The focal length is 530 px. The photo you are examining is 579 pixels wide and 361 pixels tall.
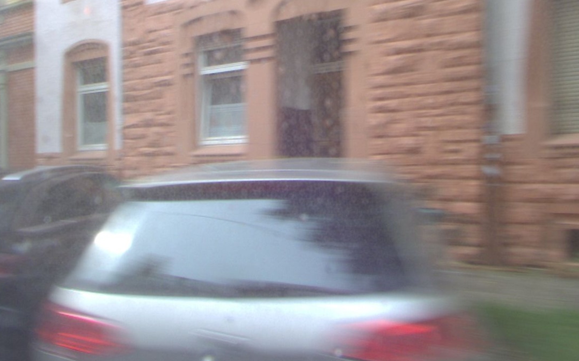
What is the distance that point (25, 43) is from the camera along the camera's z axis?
40.5ft

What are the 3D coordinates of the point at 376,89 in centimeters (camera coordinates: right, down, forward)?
(126, -126, 758)

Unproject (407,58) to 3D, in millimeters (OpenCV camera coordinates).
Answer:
(1630, -1630, 7301)

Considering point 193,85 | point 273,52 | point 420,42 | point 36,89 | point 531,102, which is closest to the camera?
point 531,102

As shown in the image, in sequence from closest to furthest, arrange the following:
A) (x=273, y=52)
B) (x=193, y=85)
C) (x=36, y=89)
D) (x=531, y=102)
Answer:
(x=531, y=102) → (x=273, y=52) → (x=193, y=85) → (x=36, y=89)

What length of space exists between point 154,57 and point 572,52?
6981mm

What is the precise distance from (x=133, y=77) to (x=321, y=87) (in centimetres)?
369

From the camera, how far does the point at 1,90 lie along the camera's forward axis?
42.4 ft

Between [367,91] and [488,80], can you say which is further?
[367,91]

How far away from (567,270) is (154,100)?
7.35 meters

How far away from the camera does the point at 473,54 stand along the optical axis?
6.88 metres

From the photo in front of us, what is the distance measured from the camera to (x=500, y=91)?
694cm

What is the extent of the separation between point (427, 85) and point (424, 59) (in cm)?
35

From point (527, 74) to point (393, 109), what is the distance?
176 centimetres

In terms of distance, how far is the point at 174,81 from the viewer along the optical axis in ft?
31.8

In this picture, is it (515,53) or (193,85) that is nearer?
(515,53)

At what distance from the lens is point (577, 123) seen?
21.9 ft

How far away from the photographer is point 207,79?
988cm

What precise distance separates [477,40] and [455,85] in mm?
605

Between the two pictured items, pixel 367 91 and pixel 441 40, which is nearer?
pixel 441 40

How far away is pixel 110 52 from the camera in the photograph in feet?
35.6

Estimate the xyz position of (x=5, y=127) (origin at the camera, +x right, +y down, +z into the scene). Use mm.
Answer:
(-6968, -1244, 12849)

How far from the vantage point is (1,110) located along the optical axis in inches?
508
